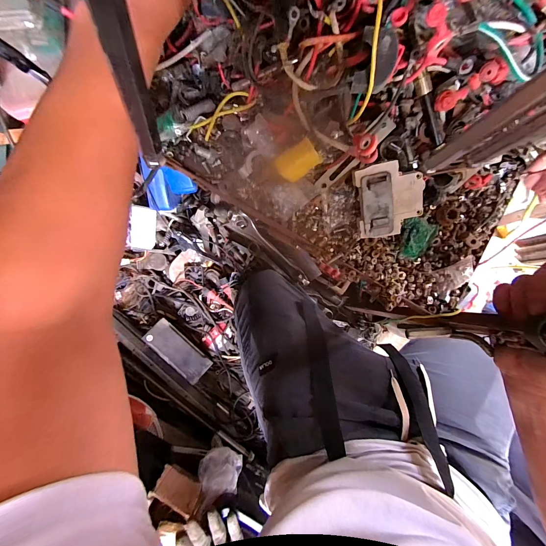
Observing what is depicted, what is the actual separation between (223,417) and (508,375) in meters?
0.612

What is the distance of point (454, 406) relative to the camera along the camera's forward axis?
1.483ft

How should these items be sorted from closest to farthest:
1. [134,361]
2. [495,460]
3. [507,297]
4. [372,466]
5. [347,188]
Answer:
1. [507,297]
2. [347,188]
3. [372,466]
4. [495,460]
5. [134,361]

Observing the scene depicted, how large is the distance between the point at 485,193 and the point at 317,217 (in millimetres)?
210

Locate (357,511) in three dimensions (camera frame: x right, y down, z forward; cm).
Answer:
(8.4, 23.7, 27.2)

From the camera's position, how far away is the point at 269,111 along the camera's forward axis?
0.307 meters

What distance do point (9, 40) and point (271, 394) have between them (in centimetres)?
51.2

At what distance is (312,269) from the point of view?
0.580 metres

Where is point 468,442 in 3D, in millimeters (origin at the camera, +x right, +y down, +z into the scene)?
(307, 265, 430)

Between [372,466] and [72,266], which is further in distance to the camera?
[372,466]

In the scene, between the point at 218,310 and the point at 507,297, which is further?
the point at 218,310

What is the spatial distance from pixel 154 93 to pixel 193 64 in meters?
0.058

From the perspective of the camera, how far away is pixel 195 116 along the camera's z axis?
1.015 ft

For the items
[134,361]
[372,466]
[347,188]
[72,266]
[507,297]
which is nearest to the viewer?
[72,266]

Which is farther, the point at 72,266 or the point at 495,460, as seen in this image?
the point at 495,460

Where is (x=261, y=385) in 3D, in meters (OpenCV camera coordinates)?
(-0.019, 0.192, 0.468)

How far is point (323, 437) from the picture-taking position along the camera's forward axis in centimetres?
40.7

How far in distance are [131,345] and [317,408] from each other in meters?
0.493

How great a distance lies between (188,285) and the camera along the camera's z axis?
0.714 metres

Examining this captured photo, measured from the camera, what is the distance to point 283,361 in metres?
0.462

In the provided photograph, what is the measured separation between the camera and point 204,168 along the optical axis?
1.093 ft

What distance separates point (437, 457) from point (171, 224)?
713 mm

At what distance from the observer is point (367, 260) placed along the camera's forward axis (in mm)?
328
